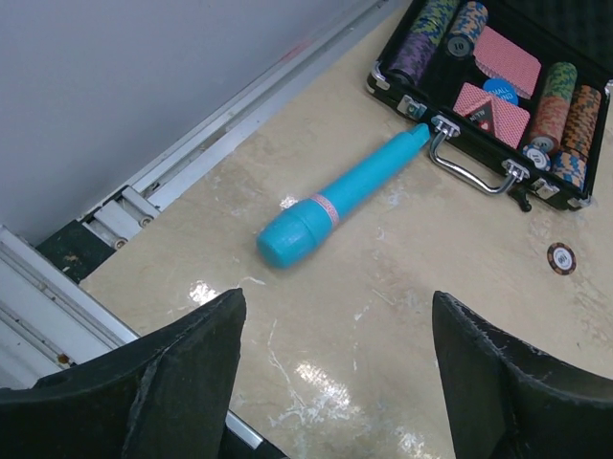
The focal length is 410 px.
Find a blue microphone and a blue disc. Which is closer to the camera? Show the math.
Blue microphone: at (342, 201), depth ≈ 38.3 cm
Blue disc: at (502, 90), depth ≈ 50.9 cm
Comparison: 38.3 < 50.9
Closer: blue microphone
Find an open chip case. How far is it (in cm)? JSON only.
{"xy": [599, 23], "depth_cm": 53.2}
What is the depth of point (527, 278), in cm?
46.1
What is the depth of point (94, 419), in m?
0.062
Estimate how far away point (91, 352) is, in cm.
30.9
